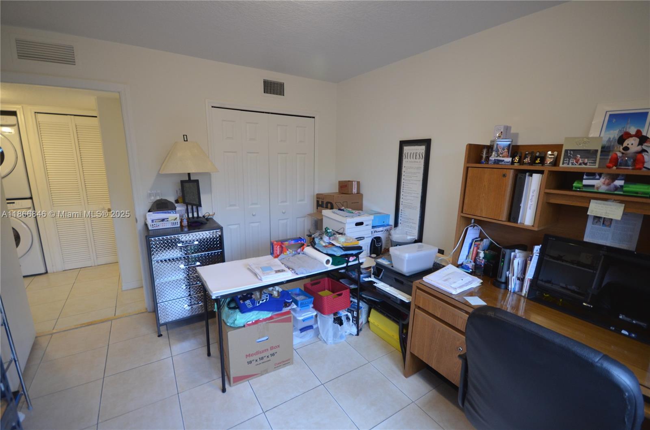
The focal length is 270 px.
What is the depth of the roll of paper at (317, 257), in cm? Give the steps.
Edge pixels: (304, 247), (331, 264)
True span ≈ 26.4 cm
Apparent span = √((331 - 304)² + (264 - 247)²) = 32 px
Distance from the camera = focal length · true span / apparent span = 270 · 26.4 / 32 = 222.8 cm
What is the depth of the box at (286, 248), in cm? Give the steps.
Edge pixels: (270, 250), (306, 244)
True span ≈ 31.6 cm
Apparent span = √((306 - 270)² + (250 - 244)²) = 36 px
Distance from the camera = focal length · true span / apparent span = 270 · 31.6 / 36 = 237.0 cm
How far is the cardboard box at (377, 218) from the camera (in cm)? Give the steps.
Edge pixels: (365, 212), (390, 225)
True span ≈ 29.7 cm
Apparent span = √((390 - 365)² + (225 - 212)²) = 28 px
Distance from the camera = focal length · true span / apparent span = 270 · 29.7 / 28 = 286.4 cm
